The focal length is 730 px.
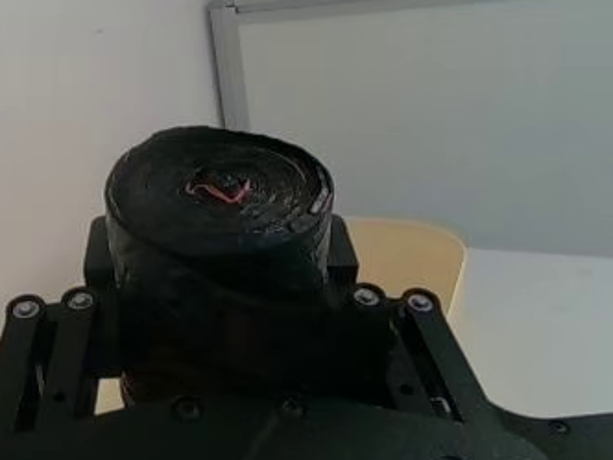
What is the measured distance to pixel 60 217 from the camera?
0.592 metres

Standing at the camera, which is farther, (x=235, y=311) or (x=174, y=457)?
(x=235, y=311)

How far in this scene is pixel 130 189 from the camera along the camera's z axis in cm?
14.2

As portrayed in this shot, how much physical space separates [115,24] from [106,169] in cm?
13.5

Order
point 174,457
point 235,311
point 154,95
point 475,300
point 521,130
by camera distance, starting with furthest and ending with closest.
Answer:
point 521,130 → point 154,95 → point 475,300 → point 235,311 → point 174,457

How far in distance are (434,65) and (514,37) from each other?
83mm

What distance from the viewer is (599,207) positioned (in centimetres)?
81.5

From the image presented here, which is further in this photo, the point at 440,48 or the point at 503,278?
the point at 440,48

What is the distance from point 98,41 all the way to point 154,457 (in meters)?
0.589

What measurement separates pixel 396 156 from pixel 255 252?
28.69 inches

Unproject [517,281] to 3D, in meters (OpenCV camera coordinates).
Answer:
(0.169, 0.041, 0.621)

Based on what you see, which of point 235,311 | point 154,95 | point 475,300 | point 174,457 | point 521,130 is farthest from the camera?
point 521,130

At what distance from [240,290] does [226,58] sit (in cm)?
75.4

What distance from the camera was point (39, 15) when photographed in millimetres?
552

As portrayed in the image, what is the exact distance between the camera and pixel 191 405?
11.4 cm

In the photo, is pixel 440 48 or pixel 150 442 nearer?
pixel 150 442

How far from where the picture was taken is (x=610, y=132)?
779mm

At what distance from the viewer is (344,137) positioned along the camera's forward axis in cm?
85.5

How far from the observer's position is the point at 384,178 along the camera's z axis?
0.864 metres

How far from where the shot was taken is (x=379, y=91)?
0.821m

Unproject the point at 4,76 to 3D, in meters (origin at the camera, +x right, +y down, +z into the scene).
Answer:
(-0.226, -0.115, 0.517)

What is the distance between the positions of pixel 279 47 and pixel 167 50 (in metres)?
0.144

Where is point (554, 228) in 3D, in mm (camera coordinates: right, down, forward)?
(268, -4, 836)
